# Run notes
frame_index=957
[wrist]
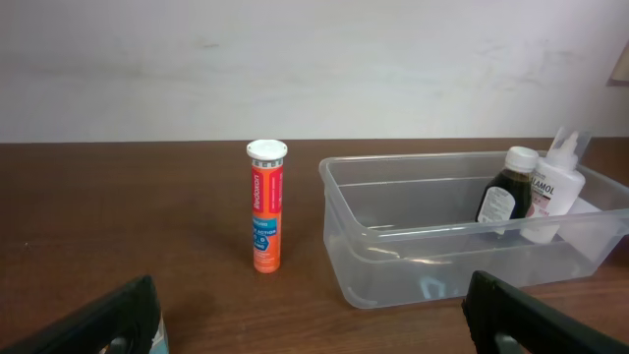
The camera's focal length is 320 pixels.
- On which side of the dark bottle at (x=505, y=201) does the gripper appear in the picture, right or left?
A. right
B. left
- B
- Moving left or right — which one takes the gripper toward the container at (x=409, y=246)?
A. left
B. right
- B
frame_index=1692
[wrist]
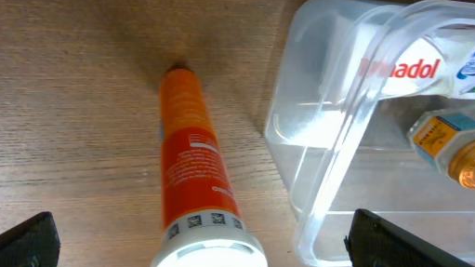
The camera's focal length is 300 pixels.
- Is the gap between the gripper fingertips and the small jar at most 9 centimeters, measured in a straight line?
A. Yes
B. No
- B
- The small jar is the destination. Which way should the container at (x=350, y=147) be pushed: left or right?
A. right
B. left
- A
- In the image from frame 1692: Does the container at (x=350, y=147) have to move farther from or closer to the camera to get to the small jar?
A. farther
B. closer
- A
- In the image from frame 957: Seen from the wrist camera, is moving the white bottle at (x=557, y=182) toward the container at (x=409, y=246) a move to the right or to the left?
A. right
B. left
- B
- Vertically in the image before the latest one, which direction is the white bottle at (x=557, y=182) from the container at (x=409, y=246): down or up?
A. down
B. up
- B
